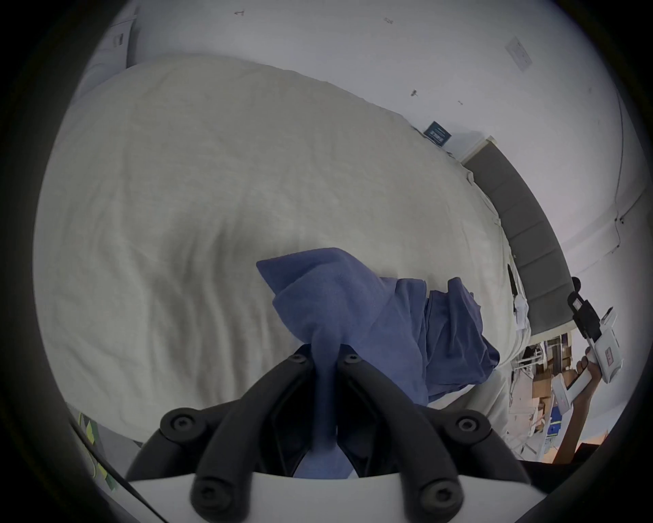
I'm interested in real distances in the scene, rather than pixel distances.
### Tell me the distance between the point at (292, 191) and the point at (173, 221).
15.7 centimeters.

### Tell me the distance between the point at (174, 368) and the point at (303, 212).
22.9 centimeters.

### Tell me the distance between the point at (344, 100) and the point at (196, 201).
67.4 centimeters.

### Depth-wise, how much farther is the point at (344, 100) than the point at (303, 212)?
30.4 centimeters.

